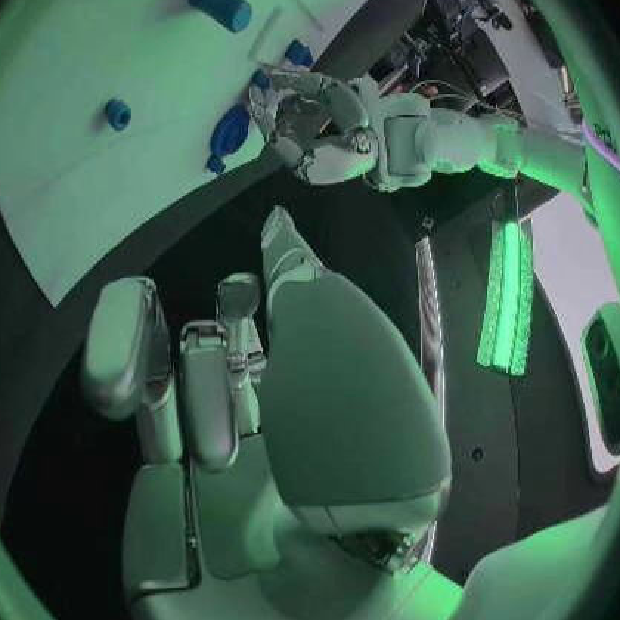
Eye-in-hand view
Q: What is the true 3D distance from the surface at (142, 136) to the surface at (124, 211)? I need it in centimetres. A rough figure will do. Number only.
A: 7
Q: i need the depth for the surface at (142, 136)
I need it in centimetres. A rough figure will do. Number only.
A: 10
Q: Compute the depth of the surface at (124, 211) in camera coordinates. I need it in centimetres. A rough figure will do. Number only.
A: 13
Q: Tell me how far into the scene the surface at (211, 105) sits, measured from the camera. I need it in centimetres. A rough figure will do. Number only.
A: 15
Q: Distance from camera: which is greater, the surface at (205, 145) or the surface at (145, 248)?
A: surface at (145, 248)
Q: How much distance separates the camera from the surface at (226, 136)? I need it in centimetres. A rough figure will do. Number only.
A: 20
